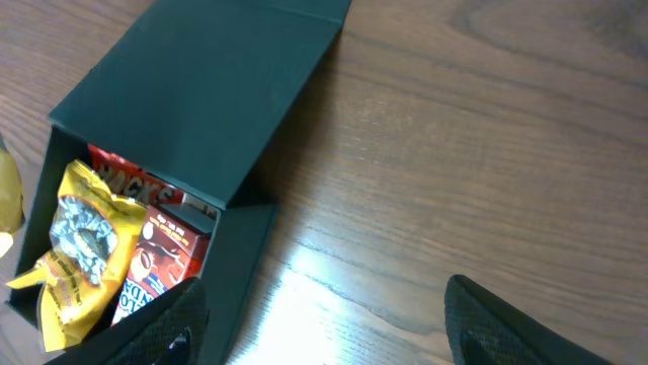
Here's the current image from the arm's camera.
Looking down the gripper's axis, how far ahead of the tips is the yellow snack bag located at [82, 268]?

The yellow snack bag located at [82, 268]: 165 millimetres.

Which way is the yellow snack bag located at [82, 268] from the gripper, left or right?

Looks like left.

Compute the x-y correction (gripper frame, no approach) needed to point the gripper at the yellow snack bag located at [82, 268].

Go 220 millimetres left and 126 millimetres down.

